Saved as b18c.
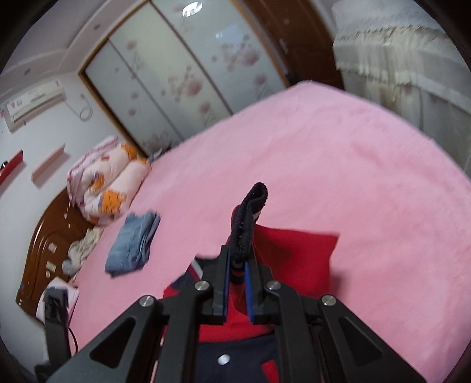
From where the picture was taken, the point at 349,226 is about 0.27 m away.
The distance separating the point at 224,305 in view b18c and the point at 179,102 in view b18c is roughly 2.21 m.
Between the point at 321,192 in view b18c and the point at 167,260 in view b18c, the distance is 0.44 m.
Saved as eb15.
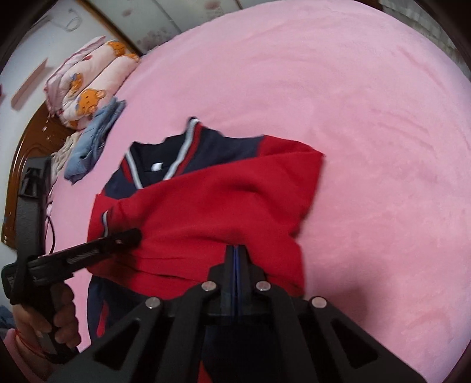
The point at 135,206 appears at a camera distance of 0.16 m.
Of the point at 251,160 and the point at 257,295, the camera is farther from the point at 251,160.
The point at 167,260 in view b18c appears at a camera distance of 0.47 m.
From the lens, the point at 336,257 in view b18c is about 0.25 m away.
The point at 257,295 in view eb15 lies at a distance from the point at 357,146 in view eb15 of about 0.13 m.
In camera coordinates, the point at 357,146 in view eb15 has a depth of 0.12 m.
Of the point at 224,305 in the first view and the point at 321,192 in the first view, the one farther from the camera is the point at 321,192 in the first view.
